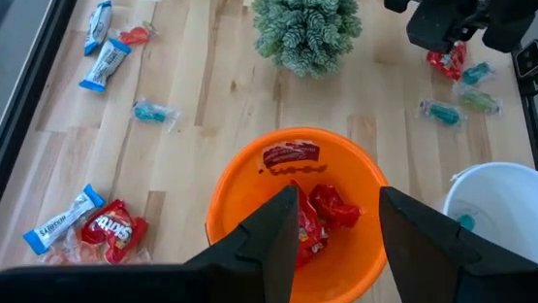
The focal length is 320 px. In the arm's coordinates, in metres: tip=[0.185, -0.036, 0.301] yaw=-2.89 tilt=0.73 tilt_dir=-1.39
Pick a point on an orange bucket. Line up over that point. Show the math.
Orange bucket: pixel (333, 279)
Spot straight below the gripper: (306, 249)
Error right in the picture: about 0.025 m
Error up in the picture: about -0.030 m
Picture right, in the arm's axes = (cos(yaw), sin(yaw)) = (cos(-2.89), sin(-2.89)) = (-0.969, -0.249)
Picture up, in the arm's axes = (-sin(yaw), cos(yaw)) = (0.249, -0.969)
Move = error right * picture right + error up * picture up = 0.025 * (-0.969, -0.249) + (-0.030) * (0.249, -0.969) = (-0.032, 0.023) m
Goal = tip + move = (0.185, -0.036) + (-0.032, 0.023) = (0.153, -0.013) m
Length of the move = sqrt((-0.032)^2 + 0.023^2) = 0.039 m
Lined up already (within 0.02 m)? 0.039 >= 0.02, so no
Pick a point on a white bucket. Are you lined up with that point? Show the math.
White bucket: pixel (506, 203)
Spot straight below the gripper: (306, 249)
Error right in the picture: about 0.242 m
Error up in the picture: about 0.052 m
Picture right, in the arm's axes = (cos(yaw), sin(yaw)) = (cos(-2.89), sin(-2.89)) = (-0.969, -0.249)
Picture up, in the arm's axes = (-sin(yaw), cos(yaw)) = (0.249, -0.969)
Move = error right * picture right + error up * picture up = 0.242 * (-0.969, -0.249) + 0.052 * (0.249, -0.969) = (-0.222, -0.111) m
Goal = tip + move = (0.185, -0.036) + (-0.222, -0.111) = (-0.037, -0.147) m
Length of the move = sqrt((-0.222)^2 + (-0.111)^2) = 0.248 m
Lined up (within 0.02 m)? 0.248 >= 0.02, so no
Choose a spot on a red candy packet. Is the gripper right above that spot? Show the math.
Red candy packet: pixel (111, 227)
Spot straight below the gripper: (306, 249)
Error right in the picture: about -0.230 m
Error up in the picture: about 0.023 m
Picture right, in the arm's axes = (cos(yaw), sin(yaw)) = (cos(-2.89), sin(-2.89)) = (-0.969, -0.249)
Picture up, in the arm's axes = (-sin(yaw), cos(yaw)) = (0.249, -0.969)
Move = error right * picture right + error up * picture up = -0.230 * (-0.969, -0.249) + 0.023 * (0.249, -0.969) = (0.229, 0.035) m
Goal = tip + move = (0.185, -0.036) + (0.229, 0.035) = (0.414, -0.001) m
Length of the move = sqrt(0.229^2 + 0.035^2) = 0.232 m
Lined up (within 0.02 m)? 0.232 >= 0.02, so no
